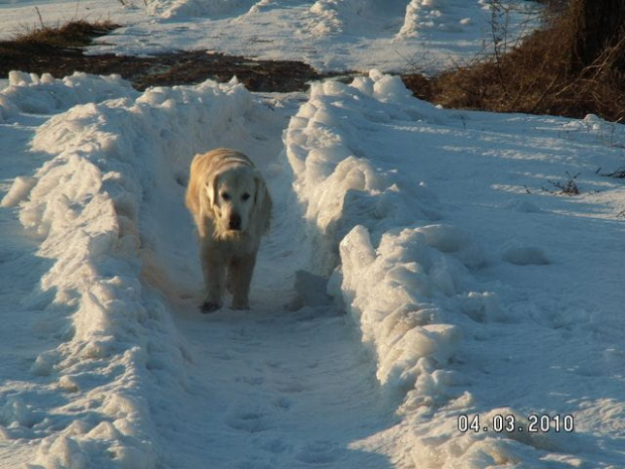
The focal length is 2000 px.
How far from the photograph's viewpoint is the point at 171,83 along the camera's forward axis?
31.3 metres

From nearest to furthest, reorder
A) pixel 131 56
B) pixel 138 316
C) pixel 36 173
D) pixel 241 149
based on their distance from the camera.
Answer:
pixel 138 316 → pixel 36 173 → pixel 241 149 → pixel 131 56

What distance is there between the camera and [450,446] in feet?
27.3

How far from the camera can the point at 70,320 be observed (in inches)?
473

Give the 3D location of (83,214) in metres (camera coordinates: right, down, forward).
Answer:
(-1.78, -0.16, 15.55)

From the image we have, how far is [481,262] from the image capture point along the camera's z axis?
14.0 m

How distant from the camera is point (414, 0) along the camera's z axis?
40.9 metres

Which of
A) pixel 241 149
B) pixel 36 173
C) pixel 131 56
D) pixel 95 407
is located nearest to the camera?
pixel 95 407

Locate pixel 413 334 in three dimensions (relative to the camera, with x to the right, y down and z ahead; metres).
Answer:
(0.52, 0.51, 10.32)

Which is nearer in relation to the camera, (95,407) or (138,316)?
(95,407)

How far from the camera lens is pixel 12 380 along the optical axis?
10320mm

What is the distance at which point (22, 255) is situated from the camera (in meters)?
15.3

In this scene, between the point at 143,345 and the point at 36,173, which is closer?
the point at 143,345

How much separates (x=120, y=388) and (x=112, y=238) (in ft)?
14.3

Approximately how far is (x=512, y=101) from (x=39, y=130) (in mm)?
6501

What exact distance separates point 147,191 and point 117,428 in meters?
10.2

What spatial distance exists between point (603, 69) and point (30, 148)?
766 cm

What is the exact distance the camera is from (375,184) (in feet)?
50.9

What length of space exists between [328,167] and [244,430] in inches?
321

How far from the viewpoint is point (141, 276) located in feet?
47.0

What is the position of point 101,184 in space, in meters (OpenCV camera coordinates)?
(-1.75, -0.42, 16.56)

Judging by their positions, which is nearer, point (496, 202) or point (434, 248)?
point (434, 248)

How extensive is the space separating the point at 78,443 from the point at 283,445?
1.56m
